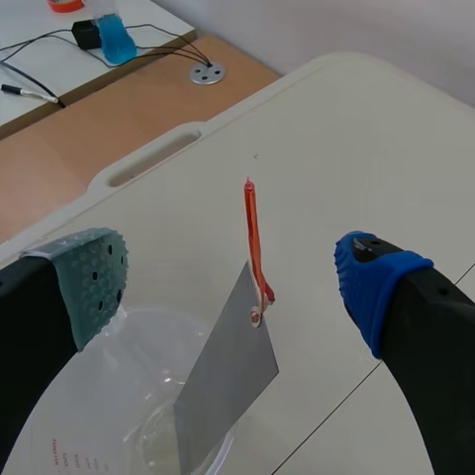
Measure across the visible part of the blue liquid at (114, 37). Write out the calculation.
Real size ≈ 5.5 cm
Edges: (102, 44), (126, 32)
Size in pixels = √((126 − 102)² + (44 − 32)²) = 27 px
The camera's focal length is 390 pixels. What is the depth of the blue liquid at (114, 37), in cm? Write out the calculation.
Distance = focal length × real size ÷ size in pixels = 390 × 5.5 ÷ 27 = 79.4 cm
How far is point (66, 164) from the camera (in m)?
0.669
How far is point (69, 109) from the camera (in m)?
0.748
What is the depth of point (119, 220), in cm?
32.6
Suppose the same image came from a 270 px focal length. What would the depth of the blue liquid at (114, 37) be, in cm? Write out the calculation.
Distance = focal length × real size ÷ size in pixels = 270 × 5.5 ÷ 27 = 55.0 cm
